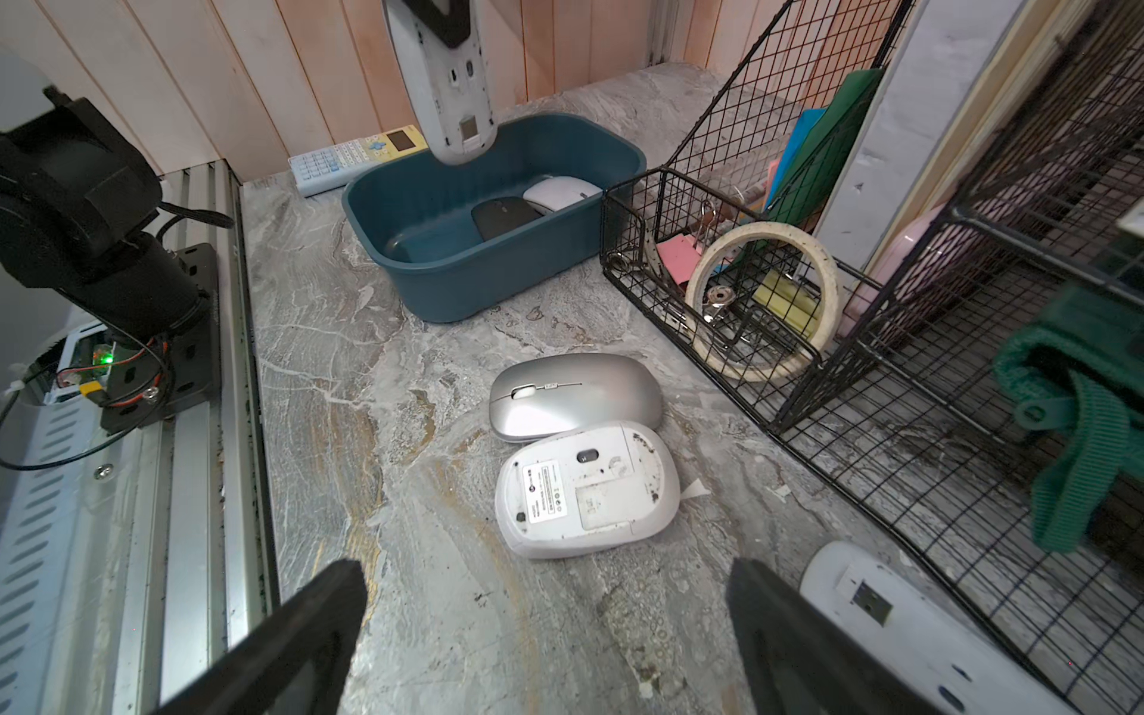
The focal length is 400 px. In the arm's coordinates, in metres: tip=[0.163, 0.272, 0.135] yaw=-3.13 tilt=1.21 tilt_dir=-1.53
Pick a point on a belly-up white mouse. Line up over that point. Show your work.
Belly-up white mouse: pixel (590, 487)
Going straight down, the gripper lands at: (568, 662)
Error right in the picture ≈ 0.013 m
Error up in the picture ≈ 0.066 m
Picture right, in the arm's axes = (cos(yaw), sin(yaw)) = (cos(-3.13), sin(-3.13)) = (-1.000, -0.012)
Picture up, in the arm's axes = (-sin(yaw), cos(yaw)) = (0.012, -1.000)
Move = error right * picture right + error up * picture up = 0.013 * (-1.000, -0.012) + 0.066 * (0.012, -1.000) = (-0.012, -0.066) m
Target = tip + move = (0.163, 0.272) + (-0.012, -0.066) = (0.151, 0.206) m
Length of the move = sqrt((-0.012)^2 + (-0.066)^2) = 0.067 m
Lined up already (within 0.02 m)? 0.067 >= 0.02, so no
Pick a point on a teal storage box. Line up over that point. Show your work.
Teal storage box: pixel (411, 202)
Going straight down, the gripper lands at: (568, 662)
Error right in the picture ≈ -0.144 m
Error up in the picture ≈ 0.331 m
Picture right, in the arm's axes = (cos(yaw), sin(yaw)) = (cos(-3.13), sin(-3.13)) = (-1.000, -0.012)
Picture up, in the arm's axes = (-sin(yaw), cos(yaw)) = (0.012, -1.000)
Move = error right * picture right + error up * picture up = -0.144 * (-1.000, -0.012) + 0.331 * (0.012, -1.000) = (0.148, -0.329) m
Target = tip + move = (0.163, 0.272) + (0.148, -0.329) = (0.311, -0.057) m
Length of the move = sqrt(0.148^2 + (-0.329)^2) = 0.361 m
Lined up already (within 0.02 m)? 0.361 >= 0.02, so no
